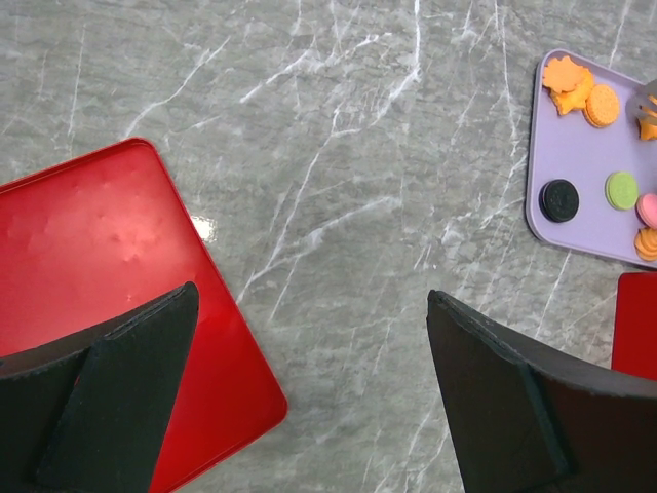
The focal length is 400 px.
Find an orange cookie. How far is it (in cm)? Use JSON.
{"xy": [603, 103], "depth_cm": 45.2}
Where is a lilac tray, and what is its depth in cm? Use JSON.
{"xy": [569, 149], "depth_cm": 44.7}
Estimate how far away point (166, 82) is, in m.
0.321
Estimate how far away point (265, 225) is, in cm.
33.6
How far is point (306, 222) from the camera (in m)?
0.347
